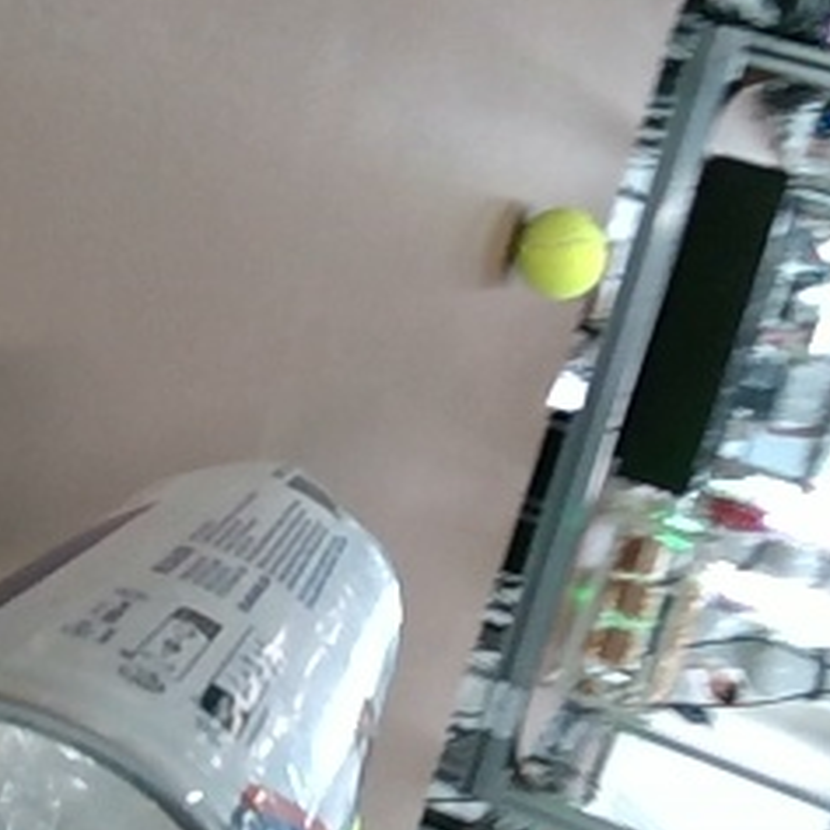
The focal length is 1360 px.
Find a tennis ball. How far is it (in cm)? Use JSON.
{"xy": [558, 246], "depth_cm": 100.2}
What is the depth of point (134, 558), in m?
0.210
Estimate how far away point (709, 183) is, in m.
1.947
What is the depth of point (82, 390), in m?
0.475
